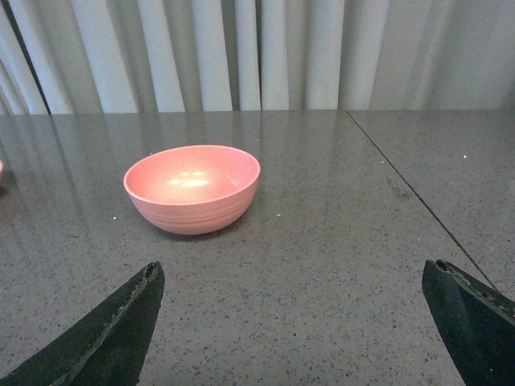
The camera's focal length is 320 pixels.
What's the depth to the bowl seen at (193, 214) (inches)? 10.9 in.
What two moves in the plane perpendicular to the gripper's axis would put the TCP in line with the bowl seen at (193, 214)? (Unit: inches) Left 2.5 in; down 3.2 in.
